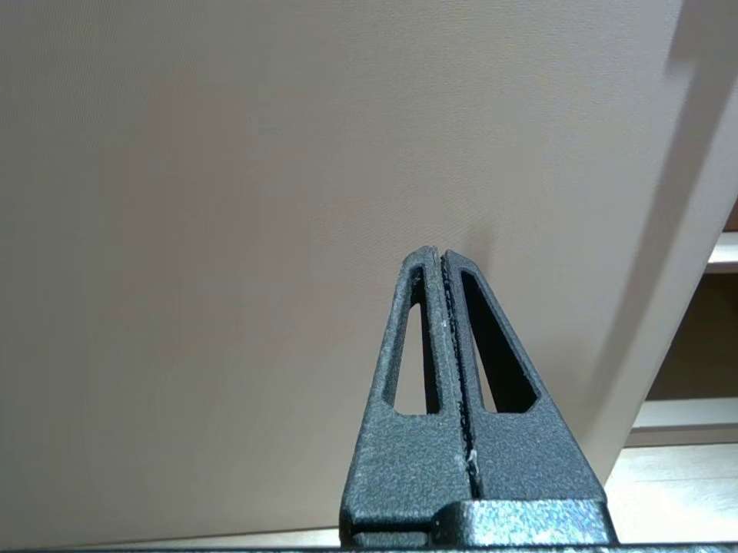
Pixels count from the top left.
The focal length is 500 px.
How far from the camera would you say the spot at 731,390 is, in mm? Roughly 829mm from the viewpoint.
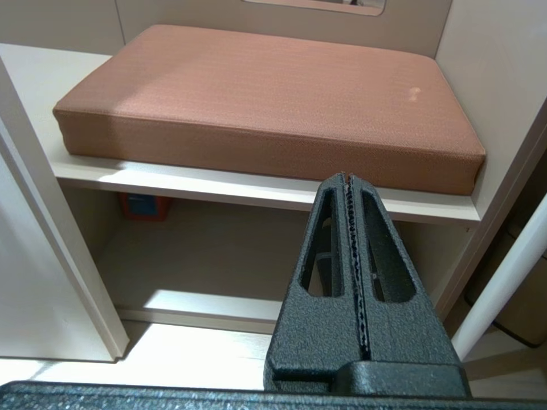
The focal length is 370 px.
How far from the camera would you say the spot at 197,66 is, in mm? Roughly 708mm from the viewpoint.
